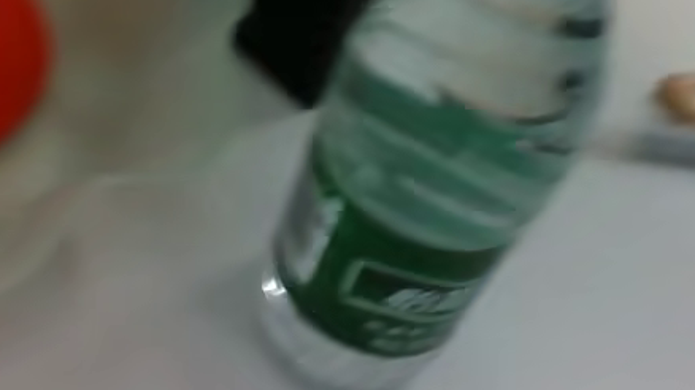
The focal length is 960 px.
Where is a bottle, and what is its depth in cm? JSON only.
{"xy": [465, 83], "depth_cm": 20.3}
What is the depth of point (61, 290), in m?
0.28
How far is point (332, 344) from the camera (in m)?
0.27
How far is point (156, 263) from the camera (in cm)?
29.9
